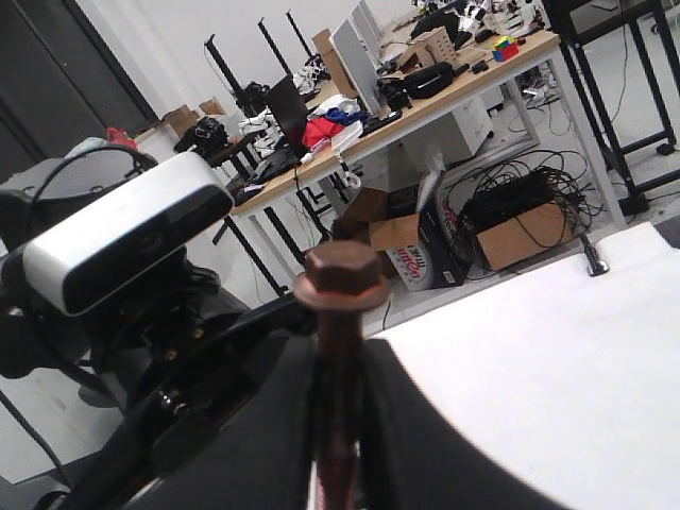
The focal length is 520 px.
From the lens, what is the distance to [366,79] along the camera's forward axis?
2.031 meters

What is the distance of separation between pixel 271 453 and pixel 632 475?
43.9 cm

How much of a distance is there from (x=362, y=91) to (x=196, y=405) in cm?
177.9

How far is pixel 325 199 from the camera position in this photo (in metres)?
3.668

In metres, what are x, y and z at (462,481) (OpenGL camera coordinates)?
(0.015, -0.032, -0.066)

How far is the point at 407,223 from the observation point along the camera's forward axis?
6.716 feet

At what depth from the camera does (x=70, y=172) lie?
0.235 meters

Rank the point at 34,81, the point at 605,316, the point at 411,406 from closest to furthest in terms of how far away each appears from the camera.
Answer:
the point at 411,406
the point at 605,316
the point at 34,81

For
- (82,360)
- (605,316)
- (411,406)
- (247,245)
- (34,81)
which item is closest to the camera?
(411,406)

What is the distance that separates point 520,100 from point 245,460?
312.6 centimetres

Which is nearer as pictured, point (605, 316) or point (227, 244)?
point (605, 316)

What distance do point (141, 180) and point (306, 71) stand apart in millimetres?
3464

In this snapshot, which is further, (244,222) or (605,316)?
(244,222)

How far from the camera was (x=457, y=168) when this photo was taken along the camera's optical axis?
3156mm

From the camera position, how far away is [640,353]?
494 mm

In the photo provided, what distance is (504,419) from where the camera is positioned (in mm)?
514

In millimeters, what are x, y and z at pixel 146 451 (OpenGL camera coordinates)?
(-71, -80, -191)

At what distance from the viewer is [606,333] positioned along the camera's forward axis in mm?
535

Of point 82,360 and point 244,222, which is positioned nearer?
point 82,360

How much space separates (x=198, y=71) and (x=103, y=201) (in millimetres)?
5164

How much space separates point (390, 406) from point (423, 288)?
2157 millimetres

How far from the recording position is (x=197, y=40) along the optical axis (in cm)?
475.5

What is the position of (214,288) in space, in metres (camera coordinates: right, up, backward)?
(-0.058, -0.026, -0.239)
